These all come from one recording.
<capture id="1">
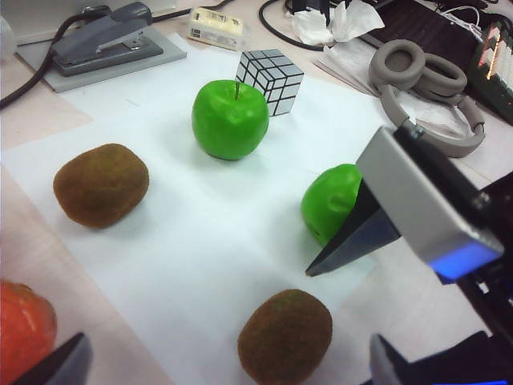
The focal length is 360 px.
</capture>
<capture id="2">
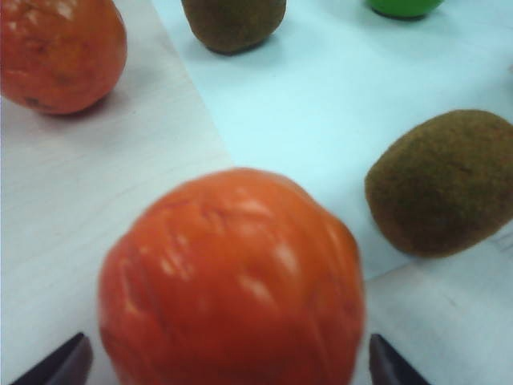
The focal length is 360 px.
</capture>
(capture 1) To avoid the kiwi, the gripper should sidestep right.
